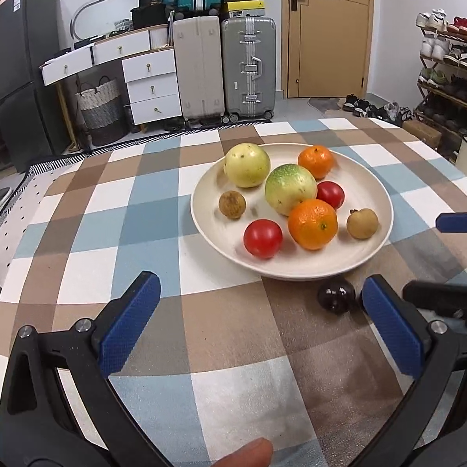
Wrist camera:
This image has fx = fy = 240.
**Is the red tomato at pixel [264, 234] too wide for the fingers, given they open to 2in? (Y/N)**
N

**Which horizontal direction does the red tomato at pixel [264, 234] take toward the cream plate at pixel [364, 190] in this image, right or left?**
right

